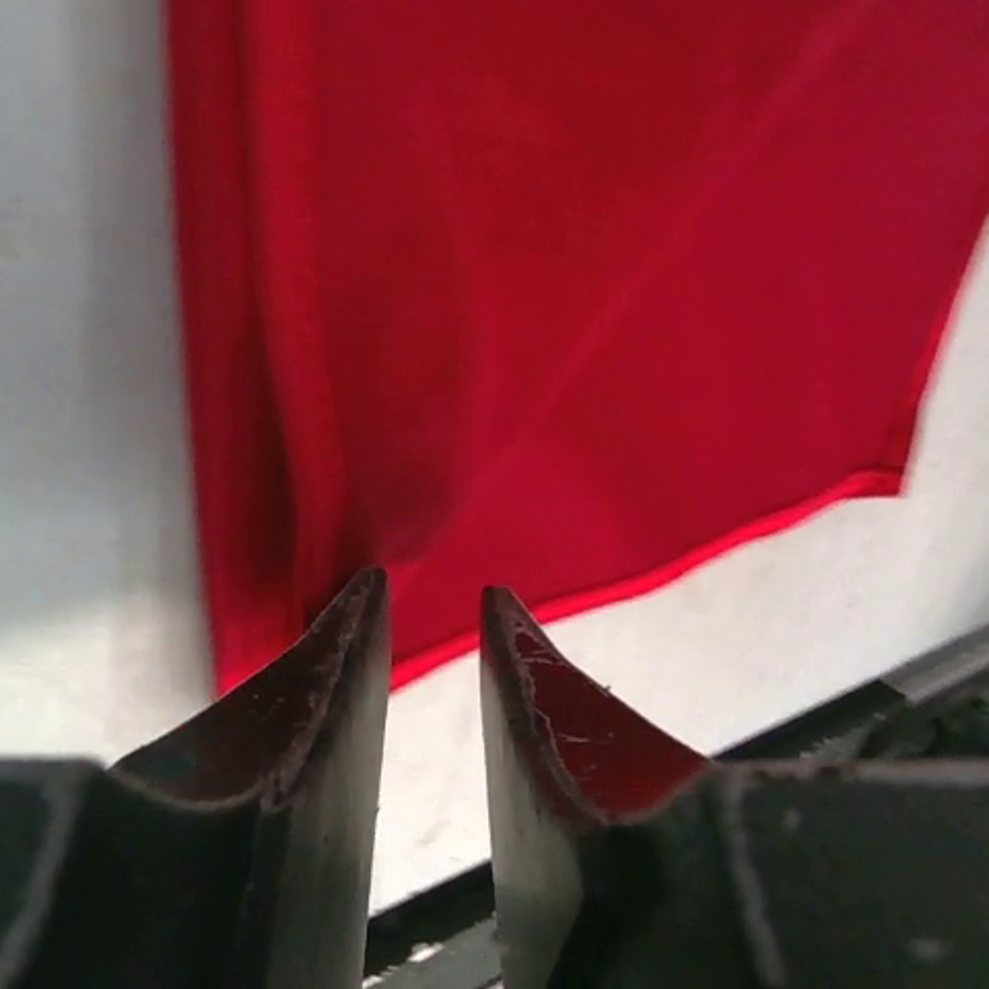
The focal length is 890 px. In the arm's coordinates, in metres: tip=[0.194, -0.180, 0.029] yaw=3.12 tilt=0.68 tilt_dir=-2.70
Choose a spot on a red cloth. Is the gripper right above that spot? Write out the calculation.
Red cloth: at (584, 225)
Where the gripper would land: (369, 549)
Gap right in the image ≈ 0.048 m
Gap up in the image ≈ 0.051 m
Image right, in the arm's axes = (cos(yaw), sin(yaw)) = (cos(3.12), sin(3.12)) = (-1.000, 0.022)
Image up, in the arm's axes = (-sin(yaw), cos(yaw)) = (-0.022, -1.000)
Move = gap right × image right + gap up × image up = 0.048 × (-1.000, 0.022) + 0.051 × (-0.022, -1.000) = (-0.049, -0.050) m
New position = tip + move = (0.194, -0.180) + (-0.049, -0.050) = (0.145, -0.230) m
Distance to move = √((-0.049)² + (-0.050)²) = 0.070 m
Lined up (within 0.02 m)? 0.070 ≥ 0.02, so no
